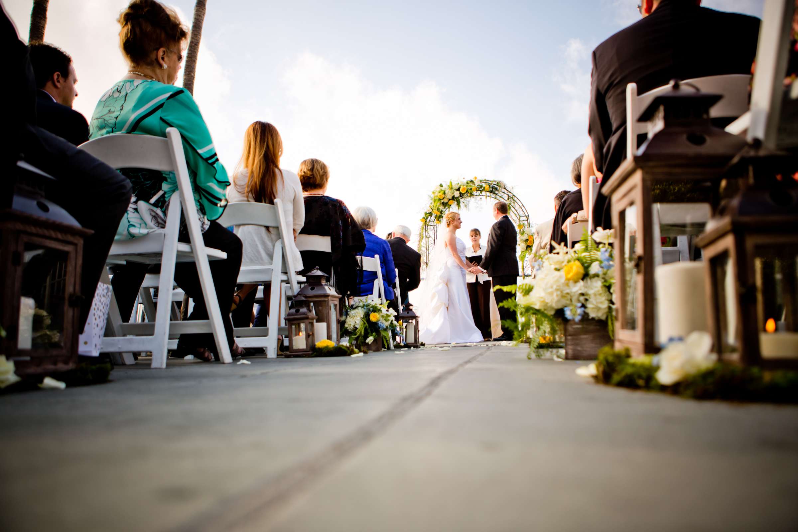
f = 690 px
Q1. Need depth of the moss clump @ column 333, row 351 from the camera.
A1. The camera is 304.4 centimeters from the moss clump @ column 333, row 351.

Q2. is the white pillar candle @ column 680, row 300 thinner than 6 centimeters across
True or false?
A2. false

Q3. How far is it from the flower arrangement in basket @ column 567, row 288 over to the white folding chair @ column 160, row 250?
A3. It's about 139.8 centimeters.

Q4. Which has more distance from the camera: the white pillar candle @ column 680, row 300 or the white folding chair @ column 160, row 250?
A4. The white folding chair, by depth.

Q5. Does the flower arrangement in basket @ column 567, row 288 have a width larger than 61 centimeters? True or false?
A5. false

